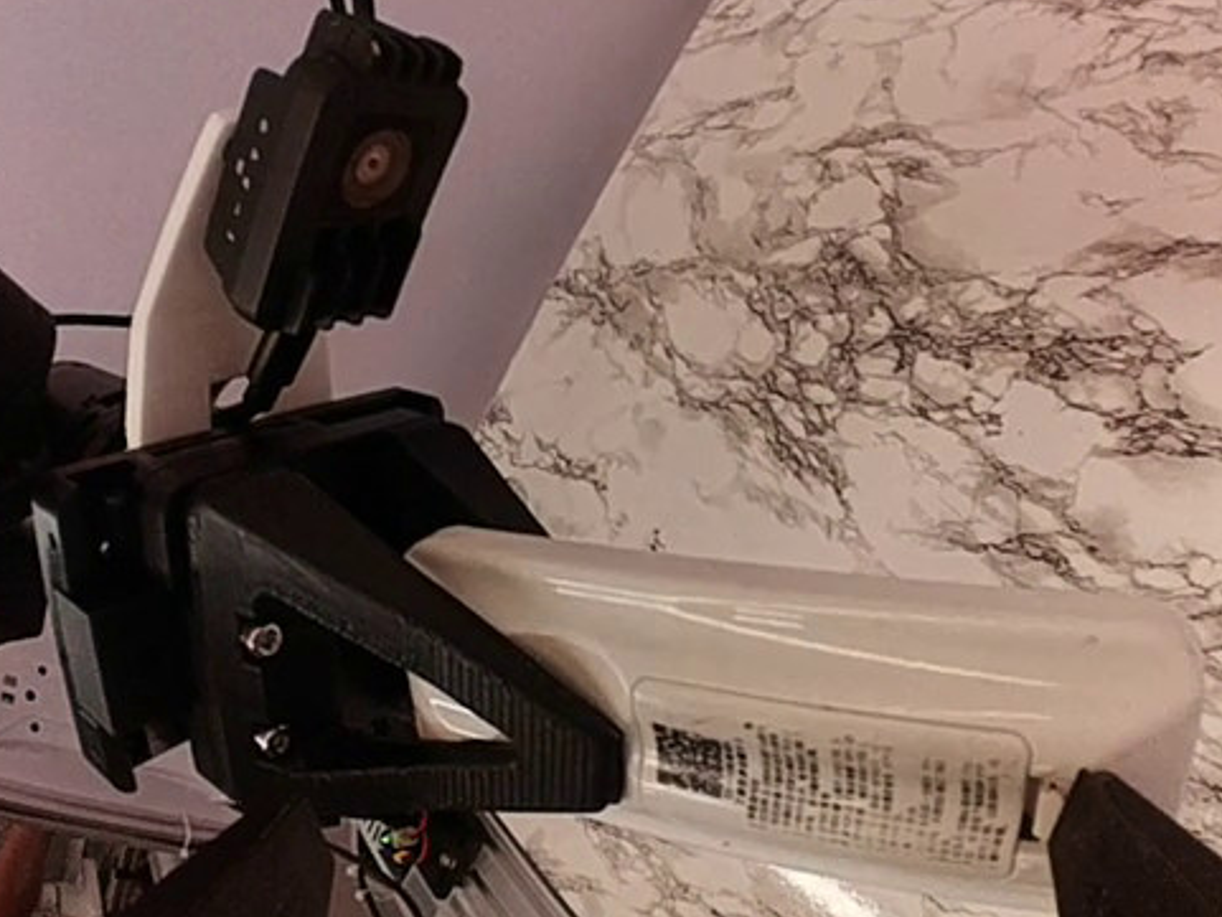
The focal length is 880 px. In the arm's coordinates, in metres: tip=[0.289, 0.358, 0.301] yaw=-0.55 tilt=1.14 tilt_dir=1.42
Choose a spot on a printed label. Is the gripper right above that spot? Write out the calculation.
Printed label: pixel (829, 781)
Where the gripper would land: (809, 843)
Gap right in the picture ~ 0.006 m
Gap up in the picture ~ 0.008 m
Picture right, in the arm's axes = (cos(yaw), sin(yaw)) = (cos(-0.55), sin(-0.55)) = (0.853, -0.523)
Picture up, in the arm's axes = (-sin(yaw), cos(yaw)) = (0.523, 0.853)
Move = gap right * picture right + gap up * picture up = 0.006 * (0.853, -0.523) + 0.008 * (0.523, 0.853) = (0.009, 0.004) m
Target = tip + move = (0.289, 0.358) + (0.009, 0.004) = (0.298, 0.362) m
Length of the move = sqrt(0.009**2 + 0.004**2) = 0.010 m
Lined up (within 0.02 m)? 0.010 < 0.02, so yes
